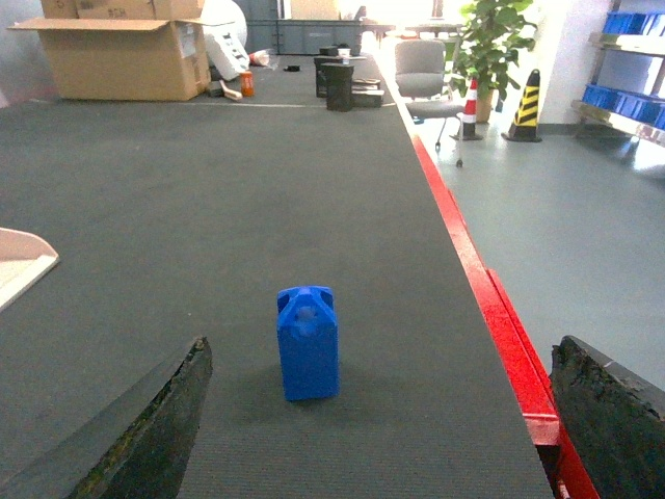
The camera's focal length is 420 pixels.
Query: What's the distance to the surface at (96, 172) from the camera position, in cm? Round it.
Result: 83
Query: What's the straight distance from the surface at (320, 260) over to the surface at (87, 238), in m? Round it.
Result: 0.34
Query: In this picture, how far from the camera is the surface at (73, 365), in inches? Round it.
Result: 15
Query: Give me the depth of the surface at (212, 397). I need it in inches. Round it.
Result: 14
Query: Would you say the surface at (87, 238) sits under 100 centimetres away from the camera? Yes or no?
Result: Yes.
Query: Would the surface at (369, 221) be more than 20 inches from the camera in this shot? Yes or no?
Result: Yes.
